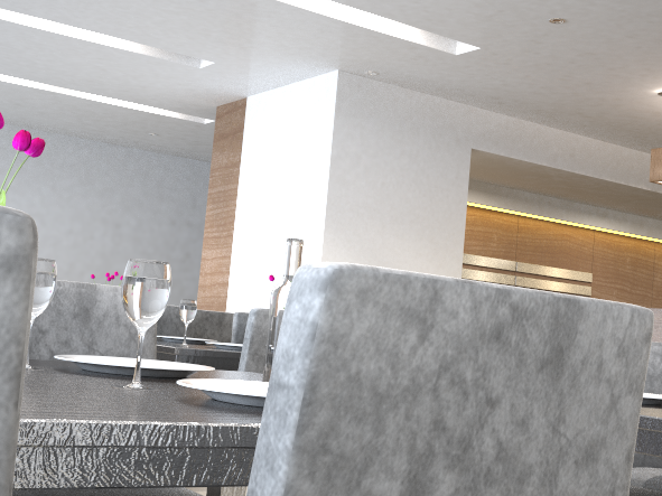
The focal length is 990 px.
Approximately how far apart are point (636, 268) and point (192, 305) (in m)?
8.26

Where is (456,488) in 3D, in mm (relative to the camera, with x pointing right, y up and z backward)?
(92, -176, -723)

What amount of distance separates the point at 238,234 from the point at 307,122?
1167mm

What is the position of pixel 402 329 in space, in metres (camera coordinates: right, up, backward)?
(0.05, -0.06, -0.67)

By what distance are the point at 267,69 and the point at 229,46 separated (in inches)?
21.7

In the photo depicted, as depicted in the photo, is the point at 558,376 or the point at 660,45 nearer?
the point at 558,376

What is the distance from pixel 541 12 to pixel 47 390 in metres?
4.73

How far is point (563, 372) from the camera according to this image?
784 millimetres

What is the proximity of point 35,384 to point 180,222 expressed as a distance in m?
10.1

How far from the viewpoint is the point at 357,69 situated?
22.1ft

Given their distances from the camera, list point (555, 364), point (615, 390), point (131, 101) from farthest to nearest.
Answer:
1. point (131, 101)
2. point (615, 390)
3. point (555, 364)

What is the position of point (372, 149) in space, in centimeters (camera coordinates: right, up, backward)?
(29, 69, -692)

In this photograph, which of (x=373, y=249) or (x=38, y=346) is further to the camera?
(x=373, y=249)

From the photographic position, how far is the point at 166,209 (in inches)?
432

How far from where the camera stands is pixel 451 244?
24.0 ft

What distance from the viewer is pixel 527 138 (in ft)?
25.5

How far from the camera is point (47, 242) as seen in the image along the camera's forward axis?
10227mm

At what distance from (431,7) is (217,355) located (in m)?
3.13

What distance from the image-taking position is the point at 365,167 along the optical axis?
22.6 ft

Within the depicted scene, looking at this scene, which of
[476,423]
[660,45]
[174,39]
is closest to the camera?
[476,423]

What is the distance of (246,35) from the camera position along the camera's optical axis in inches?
243

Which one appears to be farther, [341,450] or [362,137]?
[362,137]

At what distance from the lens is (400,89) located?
708 centimetres
